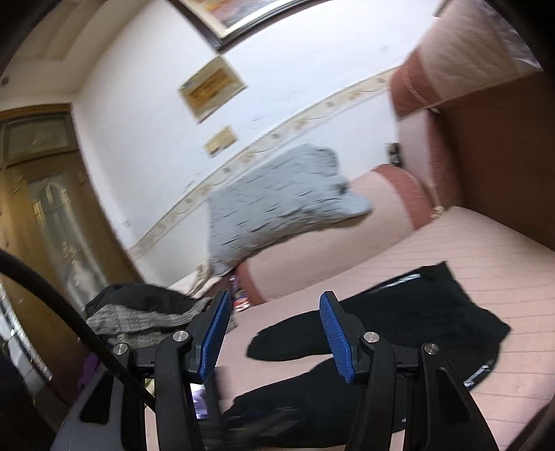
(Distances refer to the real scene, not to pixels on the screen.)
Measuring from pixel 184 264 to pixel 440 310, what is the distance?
1355 mm

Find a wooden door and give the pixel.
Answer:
[52,207]

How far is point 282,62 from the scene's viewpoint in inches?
31.31

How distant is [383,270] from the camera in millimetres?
556

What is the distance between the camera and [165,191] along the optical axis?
3.841ft

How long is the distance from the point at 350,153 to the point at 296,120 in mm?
294

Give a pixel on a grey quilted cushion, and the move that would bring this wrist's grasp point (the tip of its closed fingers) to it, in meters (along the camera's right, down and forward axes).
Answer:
(277, 205), offset (0.009, -0.157, 0.622)

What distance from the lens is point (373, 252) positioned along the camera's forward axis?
668 mm

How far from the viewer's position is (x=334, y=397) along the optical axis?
0.278 m

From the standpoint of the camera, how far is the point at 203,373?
0.066 metres

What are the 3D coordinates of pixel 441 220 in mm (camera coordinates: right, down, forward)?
(548, -61, 545)

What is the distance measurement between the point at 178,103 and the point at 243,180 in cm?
67.2

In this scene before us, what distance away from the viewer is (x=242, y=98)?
0.901 m

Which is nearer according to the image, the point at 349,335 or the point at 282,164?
the point at 349,335

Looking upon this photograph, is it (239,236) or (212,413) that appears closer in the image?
(212,413)

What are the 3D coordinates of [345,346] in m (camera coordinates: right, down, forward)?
(0.029, 0.044, 0.076)

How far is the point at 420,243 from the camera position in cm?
53.4

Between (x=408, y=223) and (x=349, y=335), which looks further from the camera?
(x=408, y=223)

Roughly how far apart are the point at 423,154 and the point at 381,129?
30.2 centimetres
